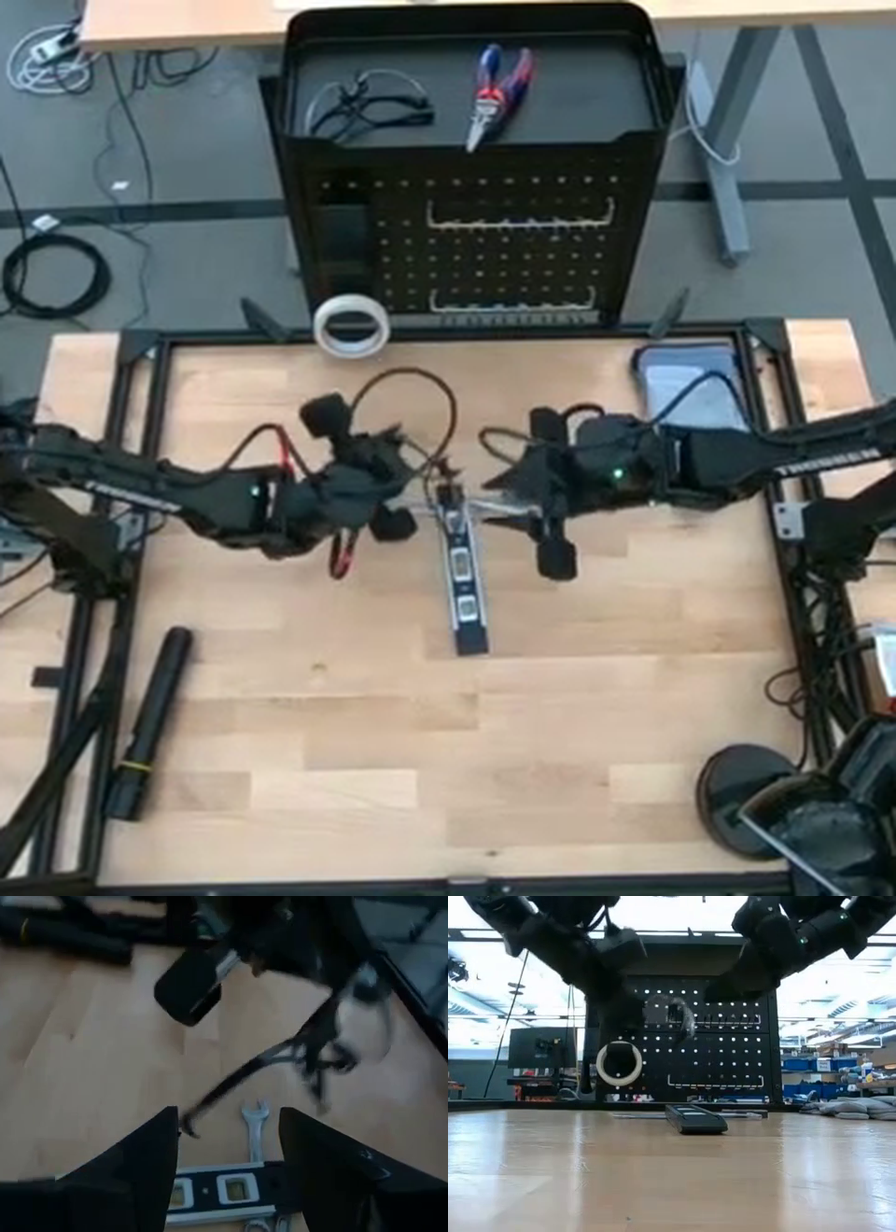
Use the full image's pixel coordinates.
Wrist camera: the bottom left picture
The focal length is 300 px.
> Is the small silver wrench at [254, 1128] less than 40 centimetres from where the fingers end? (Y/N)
Y
